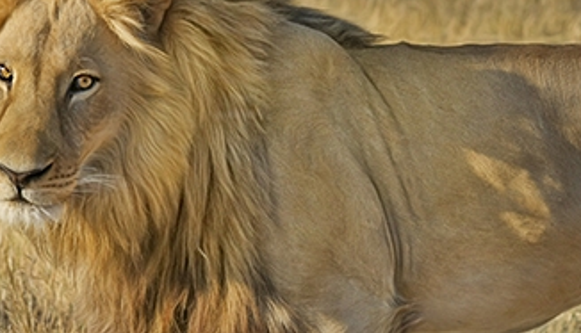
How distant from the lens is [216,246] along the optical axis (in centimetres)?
642

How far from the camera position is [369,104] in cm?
668

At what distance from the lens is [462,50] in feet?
22.8

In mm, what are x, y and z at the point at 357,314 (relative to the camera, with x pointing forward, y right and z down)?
(6398, 118, 262)

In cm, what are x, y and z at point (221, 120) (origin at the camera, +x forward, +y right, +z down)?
(638, -12, -8)

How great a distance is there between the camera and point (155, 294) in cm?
663

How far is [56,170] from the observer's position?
5946 mm

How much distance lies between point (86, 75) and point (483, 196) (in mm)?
923

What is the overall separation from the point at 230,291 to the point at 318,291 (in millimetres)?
159

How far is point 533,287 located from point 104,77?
3.67 ft

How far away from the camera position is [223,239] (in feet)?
21.0

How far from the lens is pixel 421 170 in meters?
6.67

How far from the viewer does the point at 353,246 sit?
641 cm

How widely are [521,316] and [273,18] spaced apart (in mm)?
817

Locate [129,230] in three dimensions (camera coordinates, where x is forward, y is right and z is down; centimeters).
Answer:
(646, -29, 11)

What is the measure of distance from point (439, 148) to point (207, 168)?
0.52 m

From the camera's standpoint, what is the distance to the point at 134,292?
21.7 feet

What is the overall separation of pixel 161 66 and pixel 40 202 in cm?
46
